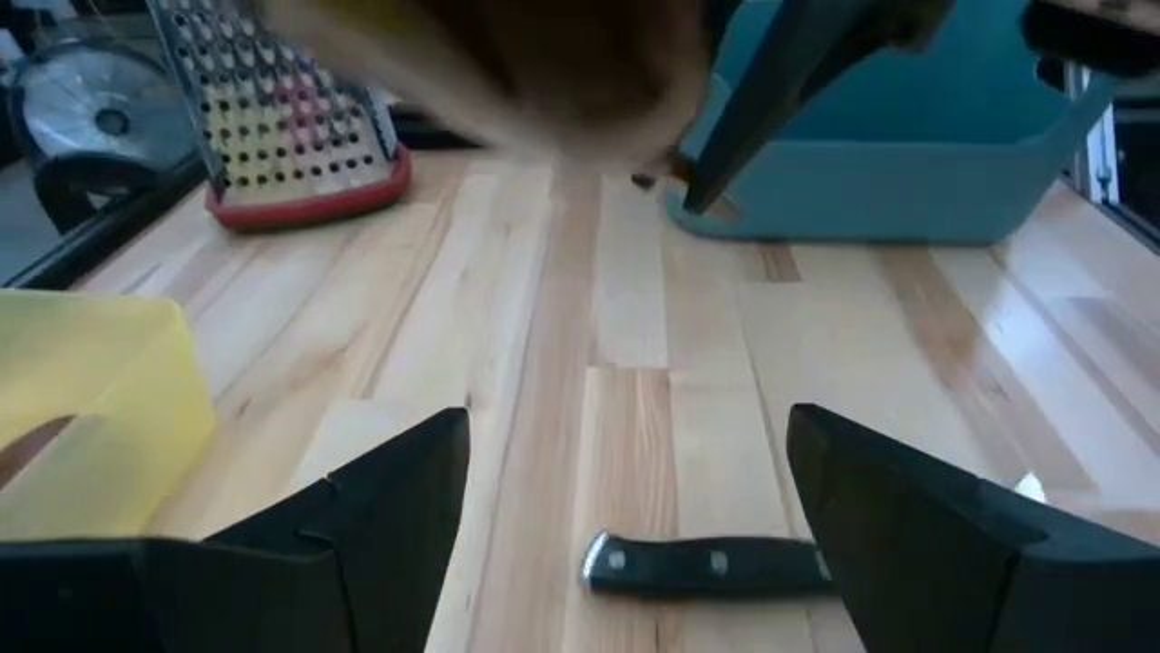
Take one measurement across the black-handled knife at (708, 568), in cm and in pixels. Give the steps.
Real span ≈ 2.0 cm
Edge pixels: (708, 597), (710, 539)
Apparent span = sqrt((710 - 708)^2 + (597 - 539)^2) = 58 px
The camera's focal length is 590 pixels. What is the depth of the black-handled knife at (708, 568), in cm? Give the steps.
Distance from the camera = focal length * real span / apparent span = 590 * 2.0 / 58 = 20.3 cm
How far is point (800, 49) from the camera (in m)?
0.134
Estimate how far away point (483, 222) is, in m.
0.448
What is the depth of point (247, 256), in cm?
42.3
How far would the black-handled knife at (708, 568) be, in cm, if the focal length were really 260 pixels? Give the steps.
Distance from the camera = focal length * real span / apparent span = 260 * 2.0 / 58 = 9.0 cm
